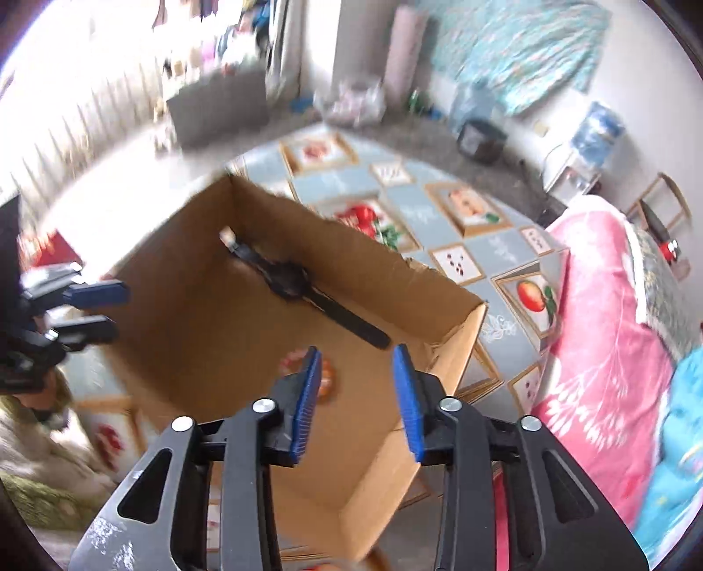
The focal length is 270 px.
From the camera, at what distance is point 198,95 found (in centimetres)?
91.5

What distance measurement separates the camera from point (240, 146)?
1197mm

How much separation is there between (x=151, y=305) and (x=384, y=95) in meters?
1.71

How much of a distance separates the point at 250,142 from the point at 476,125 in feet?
4.22

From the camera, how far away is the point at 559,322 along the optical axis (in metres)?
0.31

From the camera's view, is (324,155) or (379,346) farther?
(324,155)

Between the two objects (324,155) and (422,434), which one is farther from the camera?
(324,155)

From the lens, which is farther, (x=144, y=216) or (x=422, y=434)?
(x=144, y=216)

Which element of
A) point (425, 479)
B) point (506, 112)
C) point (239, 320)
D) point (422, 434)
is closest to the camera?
point (422, 434)

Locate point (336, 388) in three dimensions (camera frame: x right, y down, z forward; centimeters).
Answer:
(-2.1, 9.2, 23.9)

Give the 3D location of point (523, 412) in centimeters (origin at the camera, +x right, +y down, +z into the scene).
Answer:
(18.3, 13.7, 23.8)

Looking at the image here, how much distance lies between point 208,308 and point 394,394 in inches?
8.31

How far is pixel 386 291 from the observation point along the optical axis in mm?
245

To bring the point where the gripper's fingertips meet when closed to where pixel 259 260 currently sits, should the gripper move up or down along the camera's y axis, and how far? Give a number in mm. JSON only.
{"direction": "up", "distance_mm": 68}

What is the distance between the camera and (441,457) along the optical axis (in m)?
0.06

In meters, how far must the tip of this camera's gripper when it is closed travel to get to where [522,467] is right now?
0.09

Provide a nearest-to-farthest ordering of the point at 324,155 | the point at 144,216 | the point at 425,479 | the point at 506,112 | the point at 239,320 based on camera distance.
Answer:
the point at 425,479
the point at 239,320
the point at 324,155
the point at 144,216
the point at 506,112

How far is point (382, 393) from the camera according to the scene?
0.24m

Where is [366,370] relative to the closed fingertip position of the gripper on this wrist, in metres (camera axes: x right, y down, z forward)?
(0.006, 0.042, 0.121)

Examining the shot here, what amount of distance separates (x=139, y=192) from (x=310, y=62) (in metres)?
1.29

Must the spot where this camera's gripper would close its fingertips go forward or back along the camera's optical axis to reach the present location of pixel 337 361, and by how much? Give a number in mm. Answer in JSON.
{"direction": "forward", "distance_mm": 123}

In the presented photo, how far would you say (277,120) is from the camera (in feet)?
4.43

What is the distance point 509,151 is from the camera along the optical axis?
61.06 inches

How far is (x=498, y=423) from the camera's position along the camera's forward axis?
0.225ft

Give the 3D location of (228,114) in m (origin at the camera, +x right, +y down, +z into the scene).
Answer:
(-0.712, -0.949, 1.115)

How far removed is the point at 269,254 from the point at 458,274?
231 millimetres

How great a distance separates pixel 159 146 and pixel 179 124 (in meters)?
0.32
